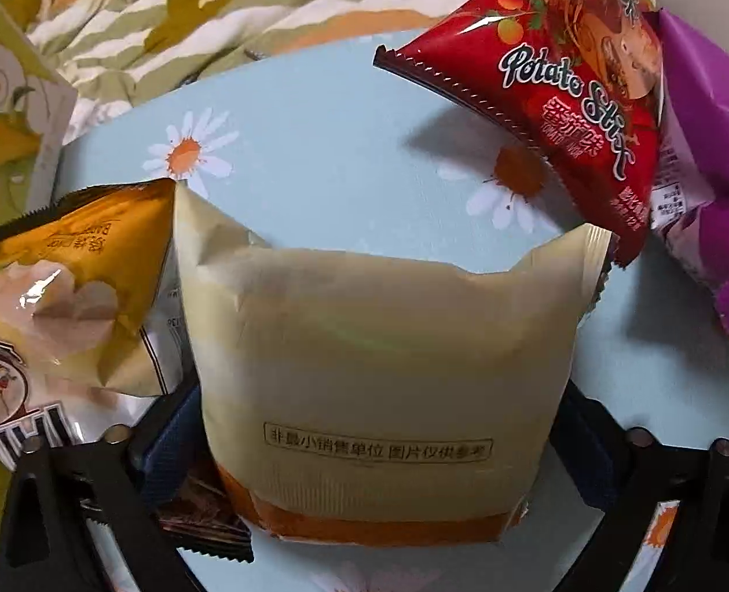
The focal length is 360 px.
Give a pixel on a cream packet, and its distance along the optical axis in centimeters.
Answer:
[377, 362], 6.6 centimeters

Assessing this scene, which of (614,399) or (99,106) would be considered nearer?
(614,399)

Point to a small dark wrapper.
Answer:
[204, 518]

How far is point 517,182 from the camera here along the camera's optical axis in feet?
0.445

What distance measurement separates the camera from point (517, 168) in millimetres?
136

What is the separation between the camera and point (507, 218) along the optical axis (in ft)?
0.440

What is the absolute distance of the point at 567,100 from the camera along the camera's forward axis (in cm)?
8.9

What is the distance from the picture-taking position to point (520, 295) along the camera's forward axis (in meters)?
0.065

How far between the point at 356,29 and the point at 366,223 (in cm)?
38.7

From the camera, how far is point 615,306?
13.0 cm

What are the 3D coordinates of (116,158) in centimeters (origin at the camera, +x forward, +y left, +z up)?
(15.3, 14.1, 7.2)

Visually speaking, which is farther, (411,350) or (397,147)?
(397,147)

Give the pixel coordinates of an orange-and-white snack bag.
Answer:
(65, 310)

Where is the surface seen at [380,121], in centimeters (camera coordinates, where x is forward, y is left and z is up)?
(14.4, -0.7, 7.7)

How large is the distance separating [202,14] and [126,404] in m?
0.618

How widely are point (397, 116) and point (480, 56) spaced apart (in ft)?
0.203

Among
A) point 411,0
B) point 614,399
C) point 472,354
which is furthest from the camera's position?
point 411,0

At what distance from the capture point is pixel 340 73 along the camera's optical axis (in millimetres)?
150

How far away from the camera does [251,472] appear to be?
75 mm

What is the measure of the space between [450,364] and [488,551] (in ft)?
0.373
